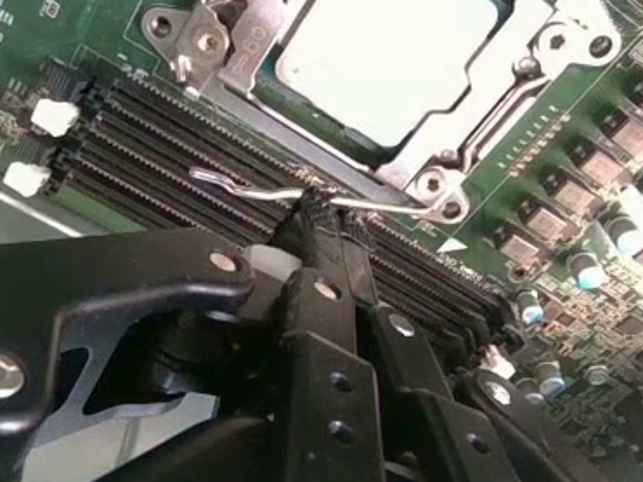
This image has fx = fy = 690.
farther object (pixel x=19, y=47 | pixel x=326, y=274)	pixel x=19, y=47
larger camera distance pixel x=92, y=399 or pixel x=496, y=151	pixel x=496, y=151
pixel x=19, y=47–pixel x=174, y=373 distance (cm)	11.4
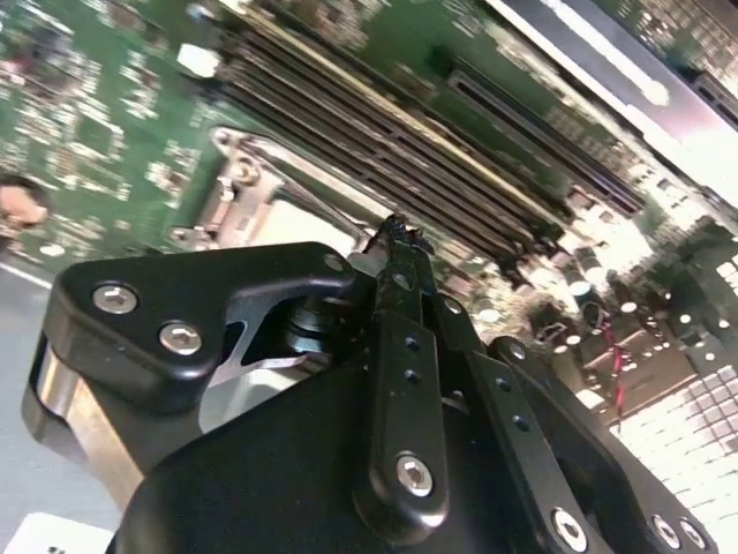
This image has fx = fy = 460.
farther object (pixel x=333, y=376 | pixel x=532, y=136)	pixel x=532, y=136
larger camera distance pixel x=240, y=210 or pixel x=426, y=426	pixel x=240, y=210
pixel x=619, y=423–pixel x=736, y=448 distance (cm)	4.4
